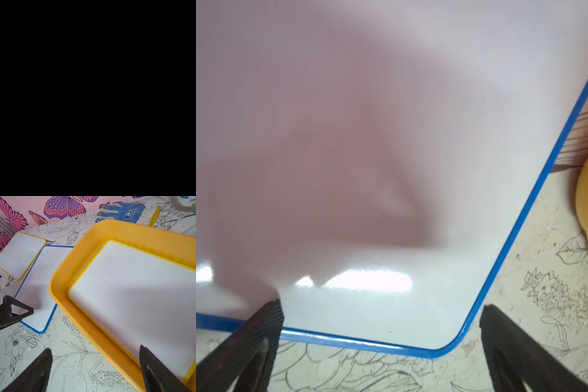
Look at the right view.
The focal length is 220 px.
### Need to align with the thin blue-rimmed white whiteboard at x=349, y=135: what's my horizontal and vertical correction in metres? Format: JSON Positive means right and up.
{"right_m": -0.014, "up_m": 0.066}

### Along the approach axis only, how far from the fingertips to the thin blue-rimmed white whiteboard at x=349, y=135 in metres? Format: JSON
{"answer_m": 0.031}

